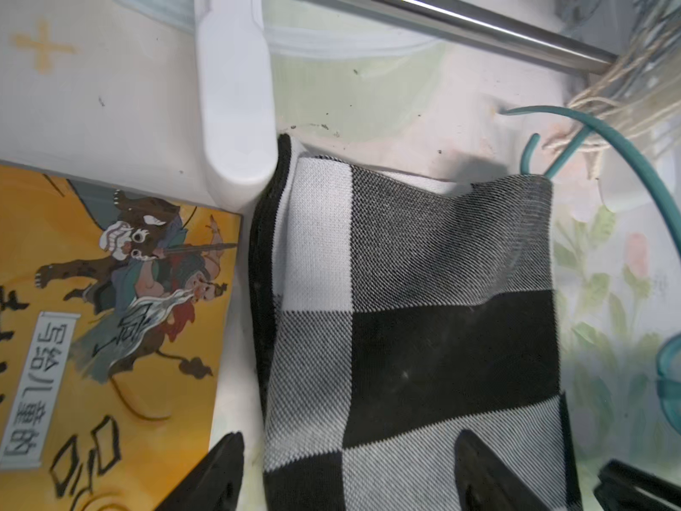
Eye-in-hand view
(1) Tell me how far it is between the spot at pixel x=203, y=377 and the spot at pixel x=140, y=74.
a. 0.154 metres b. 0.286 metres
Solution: a. 0.154 metres
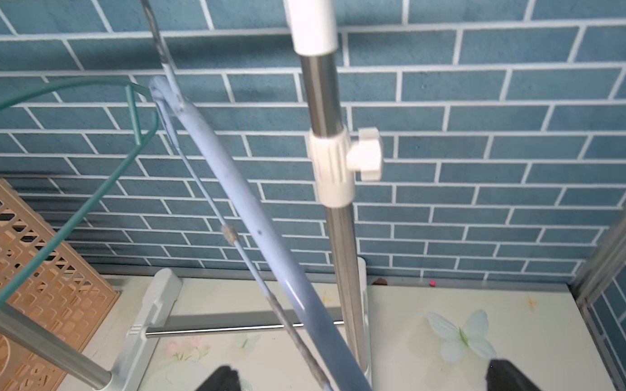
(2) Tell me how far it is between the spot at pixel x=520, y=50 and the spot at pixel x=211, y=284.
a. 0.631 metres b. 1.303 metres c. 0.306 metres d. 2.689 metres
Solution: a. 0.631 metres
